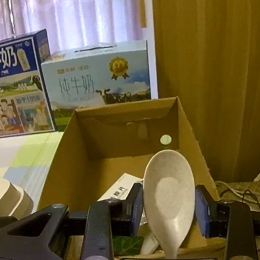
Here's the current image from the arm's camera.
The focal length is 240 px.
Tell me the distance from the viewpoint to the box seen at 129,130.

approximately 20.3 inches

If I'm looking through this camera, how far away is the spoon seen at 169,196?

approximately 5.6 inches

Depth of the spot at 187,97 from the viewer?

approximately 31.0 inches

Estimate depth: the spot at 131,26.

approximately 56.0 inches

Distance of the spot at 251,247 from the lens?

approximately 2.3 inches

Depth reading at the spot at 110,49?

approximately 23.8 inches

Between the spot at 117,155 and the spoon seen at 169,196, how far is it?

approximately 16.3 inches

